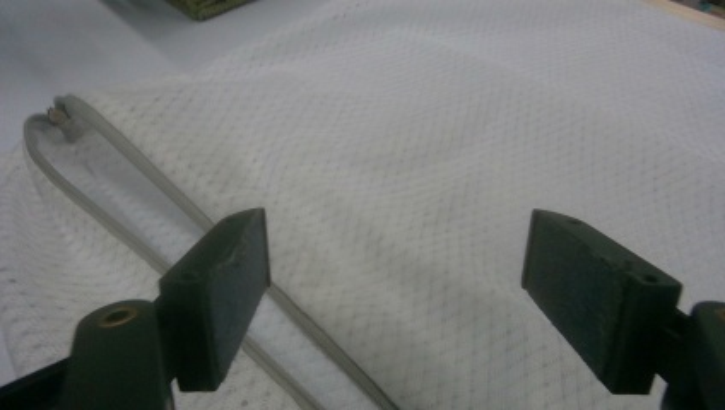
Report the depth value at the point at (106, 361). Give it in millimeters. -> around 51 mm
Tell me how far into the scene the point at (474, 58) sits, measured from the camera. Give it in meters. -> around 0.268 m
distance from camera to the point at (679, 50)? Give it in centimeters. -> around 28.8 cm
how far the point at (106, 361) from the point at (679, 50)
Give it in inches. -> around 15.6 in
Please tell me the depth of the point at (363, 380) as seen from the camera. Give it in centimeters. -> around 13.8 cm
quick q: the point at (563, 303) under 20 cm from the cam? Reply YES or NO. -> YES
